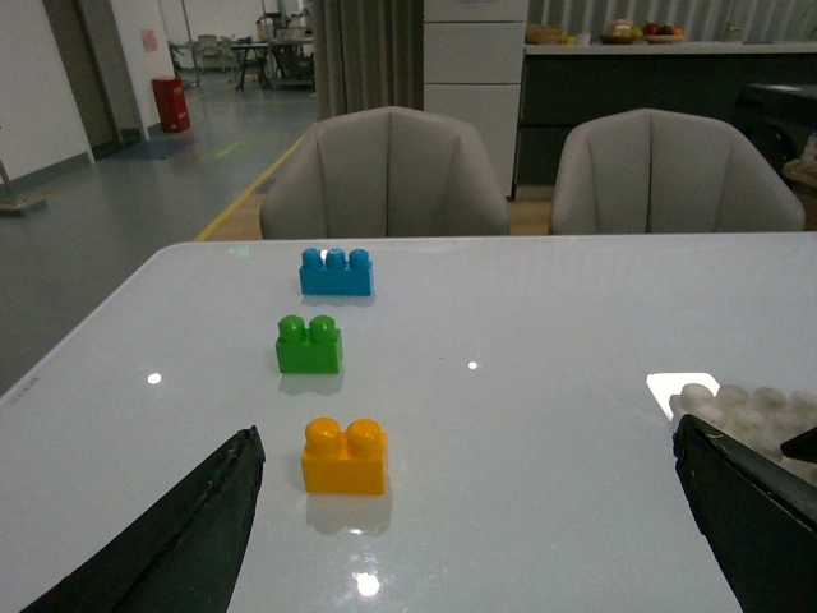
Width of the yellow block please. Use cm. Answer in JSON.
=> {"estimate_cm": 6.3}
